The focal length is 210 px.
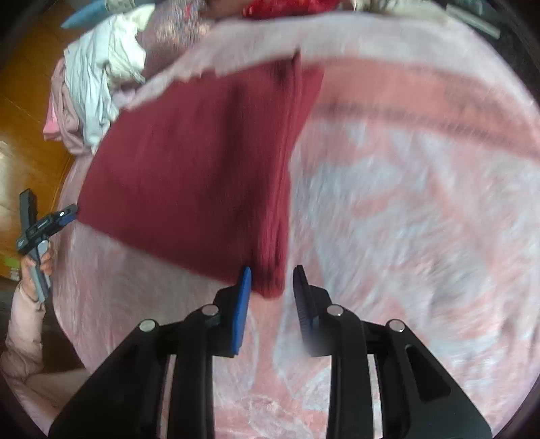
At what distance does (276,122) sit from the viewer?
17.8 cm

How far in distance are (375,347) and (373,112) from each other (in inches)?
7.96

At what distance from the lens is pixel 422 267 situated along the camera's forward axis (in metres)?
0.120

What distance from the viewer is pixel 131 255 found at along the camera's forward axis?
22.6 centimetres

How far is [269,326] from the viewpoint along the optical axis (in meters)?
0.144

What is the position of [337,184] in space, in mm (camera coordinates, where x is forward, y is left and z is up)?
(161, -54, 32)

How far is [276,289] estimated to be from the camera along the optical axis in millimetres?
145

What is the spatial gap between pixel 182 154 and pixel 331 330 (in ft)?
0.742

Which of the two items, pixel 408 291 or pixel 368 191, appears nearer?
pixel 408 291

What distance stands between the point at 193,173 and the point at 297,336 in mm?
178

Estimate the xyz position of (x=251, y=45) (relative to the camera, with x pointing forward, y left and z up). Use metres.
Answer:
(0.311, 0.039, 0.368)

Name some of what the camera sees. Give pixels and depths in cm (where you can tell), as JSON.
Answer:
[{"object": "blanket", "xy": [405, 203], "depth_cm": 13.8}, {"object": "pale pink padded sleeve", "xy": [24, 338]}, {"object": "wooden floor", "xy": [30, 84]}]

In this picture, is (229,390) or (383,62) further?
(383,62)

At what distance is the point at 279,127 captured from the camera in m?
0.175

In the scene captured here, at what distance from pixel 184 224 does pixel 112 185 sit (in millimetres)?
196

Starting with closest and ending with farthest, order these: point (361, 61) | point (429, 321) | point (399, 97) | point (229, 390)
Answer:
1. point (429, 321)
2. point (229, 390)
3. point (399, 97)
4. point (361, 61)

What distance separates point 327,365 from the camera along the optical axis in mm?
121

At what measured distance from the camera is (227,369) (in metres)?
0.142
